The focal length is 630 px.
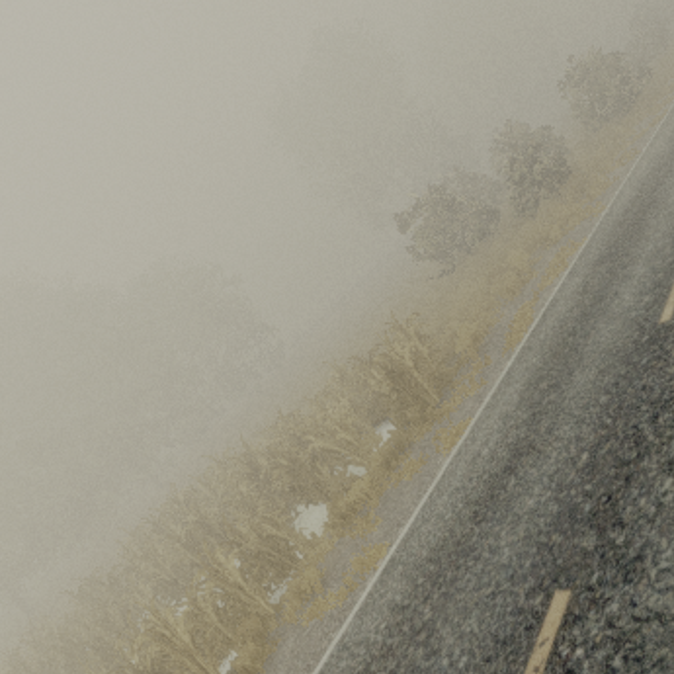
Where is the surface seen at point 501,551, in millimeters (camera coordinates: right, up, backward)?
(1709, -2190, -6478)

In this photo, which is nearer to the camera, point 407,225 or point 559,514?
point 559,514

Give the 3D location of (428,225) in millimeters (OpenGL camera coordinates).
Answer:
(3811, 4597, -25053)

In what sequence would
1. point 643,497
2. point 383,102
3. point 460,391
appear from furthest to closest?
point 383,102, point 460,391, point 643,497

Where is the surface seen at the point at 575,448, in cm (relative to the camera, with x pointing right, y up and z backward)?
(270, -124, -696)

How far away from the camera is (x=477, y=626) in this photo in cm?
581

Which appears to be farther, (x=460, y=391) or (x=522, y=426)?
(x=460, y=391)

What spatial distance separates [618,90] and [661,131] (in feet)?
29.8

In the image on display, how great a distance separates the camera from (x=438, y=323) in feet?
62.9

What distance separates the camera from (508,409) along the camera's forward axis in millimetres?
9479

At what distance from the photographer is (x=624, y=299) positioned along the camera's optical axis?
9.34 metres

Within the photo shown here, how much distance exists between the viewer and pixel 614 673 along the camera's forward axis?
14.0 feet

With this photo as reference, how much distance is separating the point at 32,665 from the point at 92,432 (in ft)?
69.0

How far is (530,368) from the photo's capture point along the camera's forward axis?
10.2 metres

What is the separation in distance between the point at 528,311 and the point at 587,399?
609 cm

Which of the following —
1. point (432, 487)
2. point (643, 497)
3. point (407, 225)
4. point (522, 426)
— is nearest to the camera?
point (643, 497)

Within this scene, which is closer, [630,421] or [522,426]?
[630,421]

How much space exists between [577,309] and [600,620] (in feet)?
22.7

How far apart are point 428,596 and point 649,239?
747 cm

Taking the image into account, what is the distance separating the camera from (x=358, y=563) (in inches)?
373
